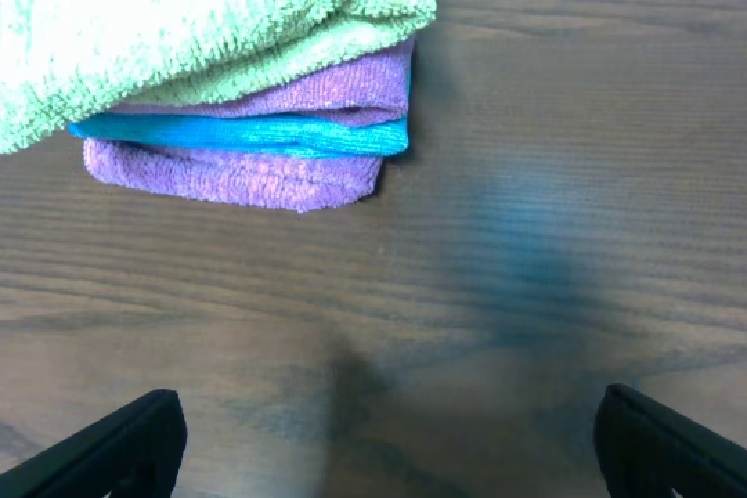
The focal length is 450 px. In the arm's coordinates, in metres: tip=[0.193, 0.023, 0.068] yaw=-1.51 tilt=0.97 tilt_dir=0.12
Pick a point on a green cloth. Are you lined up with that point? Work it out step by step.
Green cloth: pixel (43, 60)
Going straight down, the gripper lands at: (395, 446)
Offset right in the picture ≈ -0.104 m
Offset up in the picture ≈ 0.100 m
Picture right, in the arm's axes = (cos(yaw), sin(yaw)) = (cos(-1.51), sin(-1.51)) = (0.061, -0.998)
Picture up, in the arm's axes = (-sin(yaw), cos(yaw)) = (0.998, 0.061)
Move = offset right × picture right + offset up × picture up = -0.104 × (0.061, -0.998) + 0.100 × (0.998, 0.061) = (0.093, 0.110) m
Goal = tip + move = (0.193, 0.023) + (0.093, 0.110) = (0.286, 0.133) m
Distance to move = √(0.093² + 0.110²) = 0.144 m
Lined up (within 0.02 m)? 0.144 ≥ 0.02, so no
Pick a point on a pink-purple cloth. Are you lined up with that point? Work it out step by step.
Pink-purple cloth: pixel (354, 94)
Going straight down, the gripper lands at: (395, 446)
Offset right in the picture ≈ -0.012 m
Offset up in the picture ≈ 0.116 m
Picture right, in the arm's axes = (cos(yaw), sin(yaw)) = (cos(-1.51), sin(-1.51)) = (0.061, -0.998)
Picture up, in the arm's axes = (-sin(yaw), cos(yaw)) = (0.998, 0.061)
Move = offset right × picture right + offset up × picture up = -0.012 × (0.061, -0.998) + 0.116 × (0.998, 0.061) = (0.115, 0.019) m
Goal = tip + move = (0.193, 0.023) + (0.115, 0.019) = (0.308, 0.042) m
Distance to move = √(0.115² + 0.019²) = 0.117 m
Lined up (within 0.02 m)? 0.117 ≥ 0.02, so no
